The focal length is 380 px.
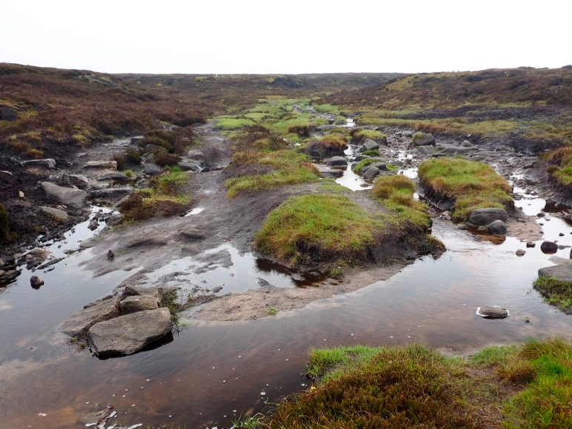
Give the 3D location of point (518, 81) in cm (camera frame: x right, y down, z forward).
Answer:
(3932, -2249, 6493)

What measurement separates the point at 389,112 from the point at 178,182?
4864 cm

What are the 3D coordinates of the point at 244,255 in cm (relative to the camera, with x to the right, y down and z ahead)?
(-165, 164, 1519)

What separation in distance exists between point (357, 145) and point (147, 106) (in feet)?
109

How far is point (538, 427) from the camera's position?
5656 mm

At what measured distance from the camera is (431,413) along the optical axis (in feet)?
19.0

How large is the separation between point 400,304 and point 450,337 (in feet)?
6.30

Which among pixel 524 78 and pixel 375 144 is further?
pixel 524 78

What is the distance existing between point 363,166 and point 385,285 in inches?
724

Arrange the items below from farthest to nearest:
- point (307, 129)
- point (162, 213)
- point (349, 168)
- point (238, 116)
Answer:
point (238, 116) → point (307, 129) → point (349, 168) → point (162, 213)

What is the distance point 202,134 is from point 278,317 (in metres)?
37.3

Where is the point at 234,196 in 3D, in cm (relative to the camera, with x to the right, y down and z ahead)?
(-299, -103, 2233)

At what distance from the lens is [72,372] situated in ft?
28.2

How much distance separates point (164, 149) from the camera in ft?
108

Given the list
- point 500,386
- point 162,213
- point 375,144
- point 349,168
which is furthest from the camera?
point 375,144

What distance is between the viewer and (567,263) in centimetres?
1298

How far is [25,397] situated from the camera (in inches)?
311

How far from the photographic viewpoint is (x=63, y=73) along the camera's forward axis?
69.7 meters

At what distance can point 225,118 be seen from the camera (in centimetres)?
5651

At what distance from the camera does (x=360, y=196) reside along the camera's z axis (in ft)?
66.2

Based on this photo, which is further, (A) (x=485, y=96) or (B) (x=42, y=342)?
(A) (x=485, y=96)

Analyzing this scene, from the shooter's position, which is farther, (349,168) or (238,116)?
(238,116)

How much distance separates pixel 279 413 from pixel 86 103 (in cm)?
5103
